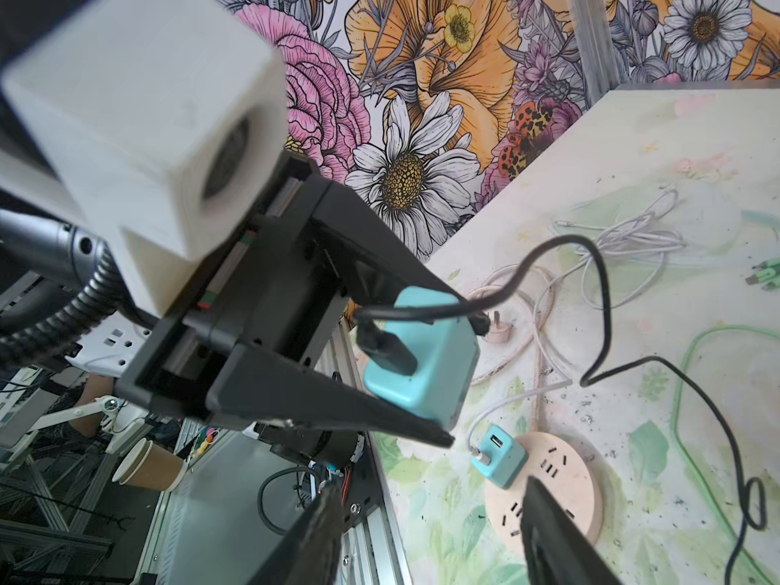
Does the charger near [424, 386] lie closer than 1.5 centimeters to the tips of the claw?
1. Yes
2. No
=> 2
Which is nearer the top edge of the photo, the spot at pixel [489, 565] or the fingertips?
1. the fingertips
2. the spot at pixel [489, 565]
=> 1
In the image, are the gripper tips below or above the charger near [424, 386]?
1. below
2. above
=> 1
